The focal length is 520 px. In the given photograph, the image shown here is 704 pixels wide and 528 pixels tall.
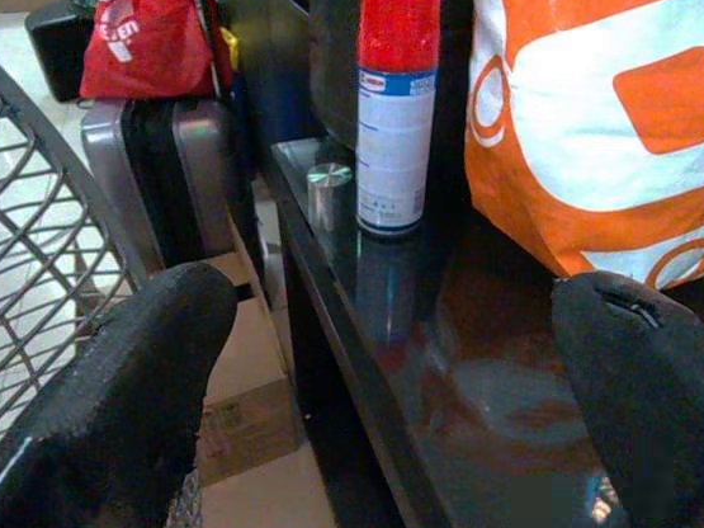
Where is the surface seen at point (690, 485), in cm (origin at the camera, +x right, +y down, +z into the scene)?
(4.1, 2.7, 6.1)

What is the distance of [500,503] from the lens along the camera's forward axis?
0.277 meters

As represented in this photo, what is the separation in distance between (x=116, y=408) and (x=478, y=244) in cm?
40.3

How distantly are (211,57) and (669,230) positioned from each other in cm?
78.3

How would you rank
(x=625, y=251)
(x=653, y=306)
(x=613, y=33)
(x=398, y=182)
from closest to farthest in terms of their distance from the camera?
(x=653, y=306)
(x=613, y=33)
(x=625, y=251)
(x=398, y=182)

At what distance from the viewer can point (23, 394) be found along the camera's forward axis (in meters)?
0.181

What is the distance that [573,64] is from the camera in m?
0.298

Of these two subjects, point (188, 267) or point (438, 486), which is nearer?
point (188, 267)

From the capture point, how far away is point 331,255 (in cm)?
44.4

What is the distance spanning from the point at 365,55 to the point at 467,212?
0.176m

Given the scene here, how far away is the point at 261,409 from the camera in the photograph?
82.4cm

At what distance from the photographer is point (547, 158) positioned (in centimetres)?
33.2

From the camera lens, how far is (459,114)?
1.449 ft

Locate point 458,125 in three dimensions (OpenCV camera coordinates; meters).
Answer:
(0.094, -0.122, 0.448)

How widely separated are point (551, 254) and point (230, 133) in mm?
679

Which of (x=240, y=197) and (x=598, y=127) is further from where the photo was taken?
(x=240, y=197)

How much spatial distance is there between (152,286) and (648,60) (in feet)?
0.987

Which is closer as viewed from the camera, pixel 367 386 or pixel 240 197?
pixel 367 386

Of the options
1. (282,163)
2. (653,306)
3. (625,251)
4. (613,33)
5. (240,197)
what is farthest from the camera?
(240,197)

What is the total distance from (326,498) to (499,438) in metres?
0.656

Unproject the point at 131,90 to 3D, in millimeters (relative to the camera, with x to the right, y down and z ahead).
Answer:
(-383, -300, 882)

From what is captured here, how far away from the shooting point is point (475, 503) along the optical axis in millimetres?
278

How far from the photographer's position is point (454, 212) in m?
0.474
